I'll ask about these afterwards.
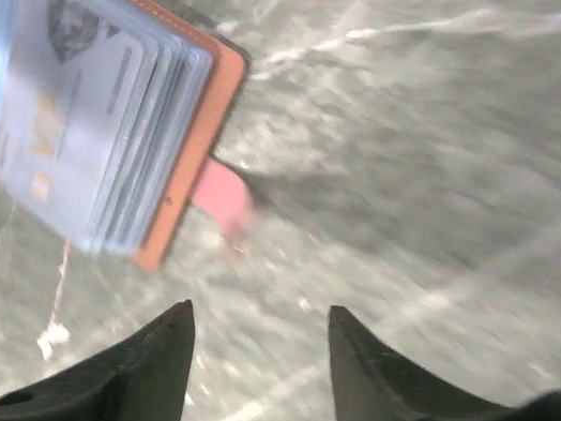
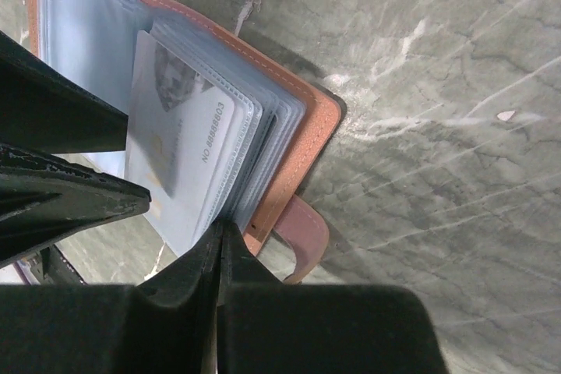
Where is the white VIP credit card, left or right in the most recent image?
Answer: left
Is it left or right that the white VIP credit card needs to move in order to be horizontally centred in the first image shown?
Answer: right
